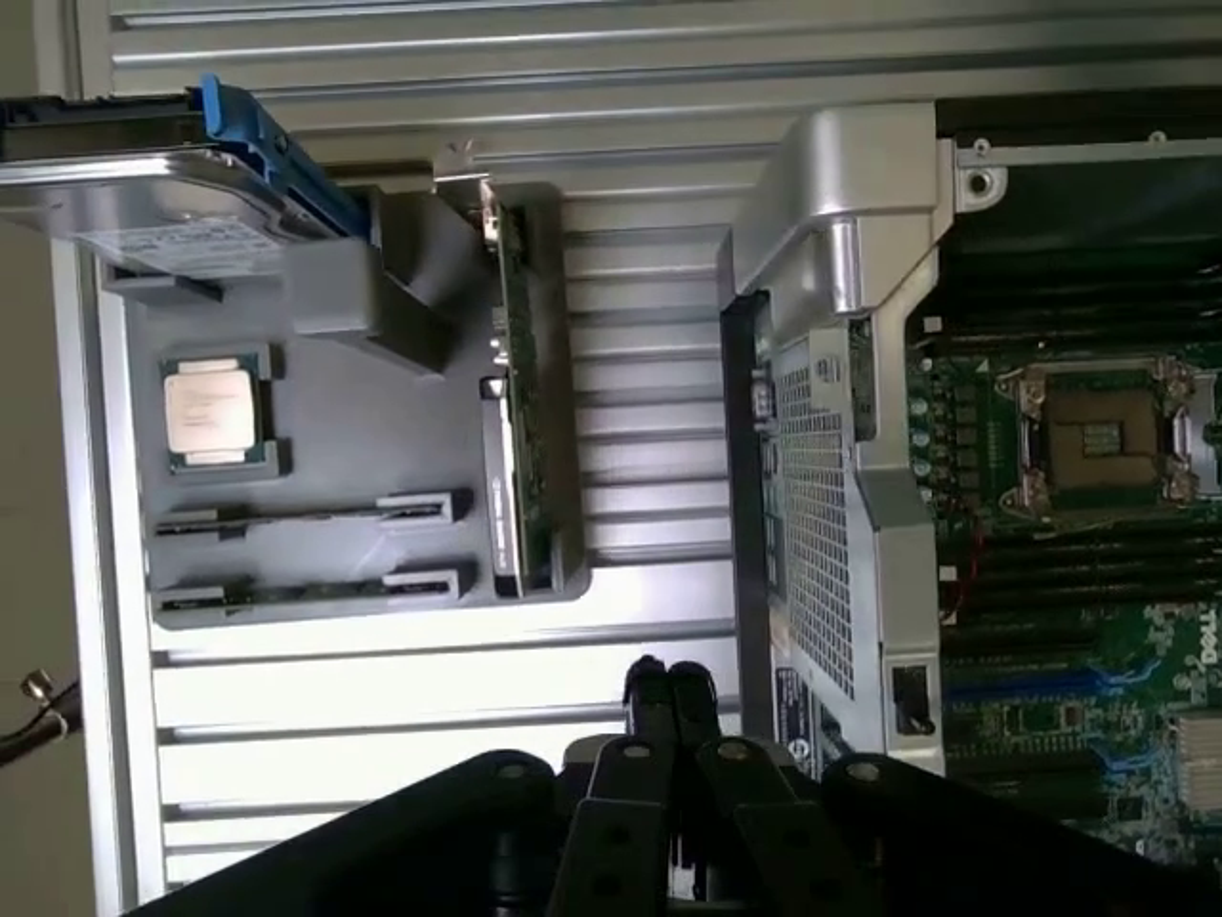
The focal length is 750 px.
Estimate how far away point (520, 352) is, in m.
0.312
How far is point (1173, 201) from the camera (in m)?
0.271
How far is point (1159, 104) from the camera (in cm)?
20.8
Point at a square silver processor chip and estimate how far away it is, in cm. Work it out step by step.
Pixel: (210, 392)
Edges: (207, 359), (214, 462)
Apparent size = sqrt((214 - 207)^2 + (462 - 359)^2) = 103 px
Physical size: about 4.9 cm
Depth = focal length * physical size / apparent size = 750 * 4.9 / 103 = 35.7 cm
